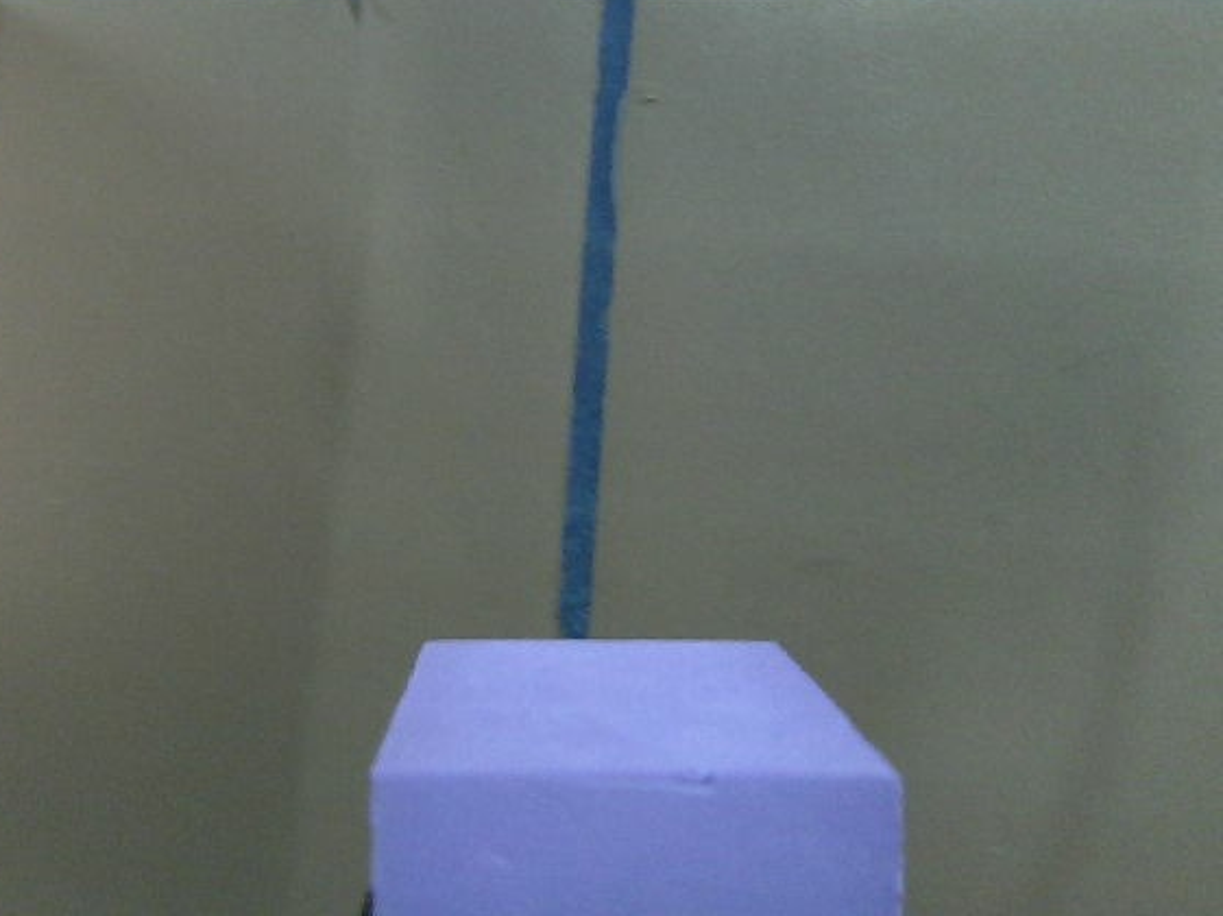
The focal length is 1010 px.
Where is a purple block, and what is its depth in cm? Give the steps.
Location: (635, 777)
Opposite edges: (371, 777), (899, 777)
Size in pixels = 899 - 371 = 528 px
True size: about 5.2 cm
Depth = focal length * true size / size in pixels = 1010 * 5.2 / 528 = 9.9 cm
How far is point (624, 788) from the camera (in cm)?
9.8
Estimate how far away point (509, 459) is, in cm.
30.7
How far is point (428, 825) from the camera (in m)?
0.098
